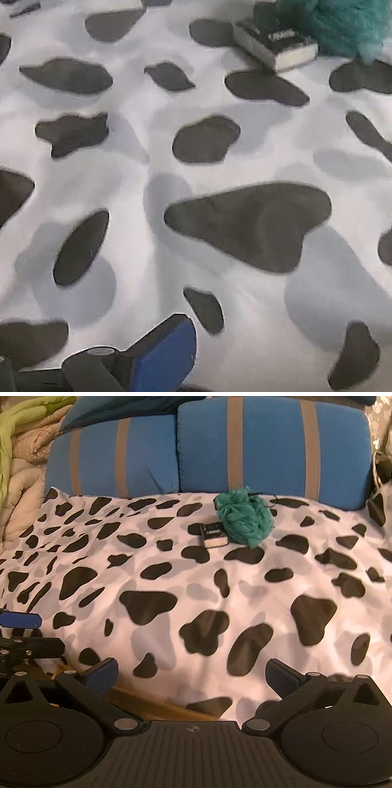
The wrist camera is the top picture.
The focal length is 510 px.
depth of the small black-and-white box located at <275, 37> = 45.2 cm
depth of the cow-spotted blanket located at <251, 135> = 39.0 cm
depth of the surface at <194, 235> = 32.0 cm
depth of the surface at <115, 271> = 29.8 cm
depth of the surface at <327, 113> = 40.6 cm
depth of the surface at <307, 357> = 27.9 cm
